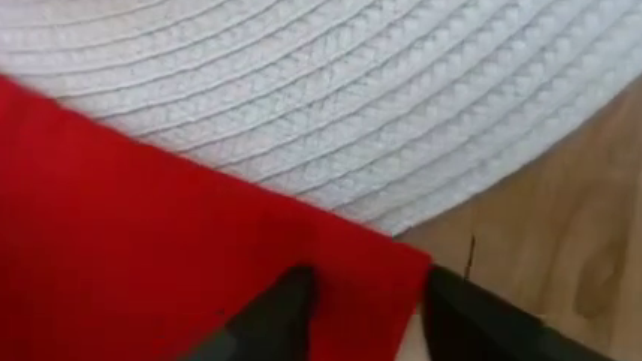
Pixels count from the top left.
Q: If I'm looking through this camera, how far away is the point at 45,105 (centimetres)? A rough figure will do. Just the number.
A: 11
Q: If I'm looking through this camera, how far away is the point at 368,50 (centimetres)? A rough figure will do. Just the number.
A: 10
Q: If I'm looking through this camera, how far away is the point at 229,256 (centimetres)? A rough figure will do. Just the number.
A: 11
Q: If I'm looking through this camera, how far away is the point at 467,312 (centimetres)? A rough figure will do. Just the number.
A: 8
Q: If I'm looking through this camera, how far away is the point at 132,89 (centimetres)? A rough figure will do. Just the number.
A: 11
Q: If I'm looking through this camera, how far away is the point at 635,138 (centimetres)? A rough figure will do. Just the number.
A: 10
